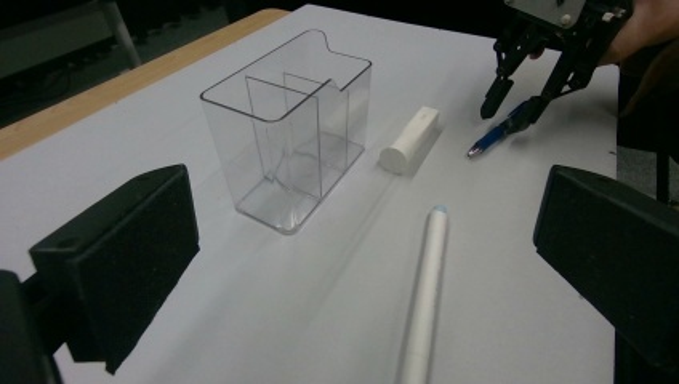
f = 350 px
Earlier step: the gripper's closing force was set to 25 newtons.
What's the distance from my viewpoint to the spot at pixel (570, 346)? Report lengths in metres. Its depth is about 0.205 metres.
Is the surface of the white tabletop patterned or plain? The white tabletop is plain, with no printed pattern.
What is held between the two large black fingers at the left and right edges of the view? Nothing, they are open.
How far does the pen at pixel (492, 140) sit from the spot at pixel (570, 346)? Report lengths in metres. I get 0.192 metres.
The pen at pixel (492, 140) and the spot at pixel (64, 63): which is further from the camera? The spot at pixel (64, 63), it's more distant.
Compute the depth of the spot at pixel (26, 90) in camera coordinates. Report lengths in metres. Looks like 1.702 metres.
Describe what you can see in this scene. A clear plastic container with dividers stands on a white tabletop, near a short white block with a rounded side and a long white stick-like object. Two black gripper fingers frame the view from the left and right. At the upper right, another black gripper is at a blue pen, with part of a person's hand behind it.
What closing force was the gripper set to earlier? The gripper's closing force was set to 25 newtons.
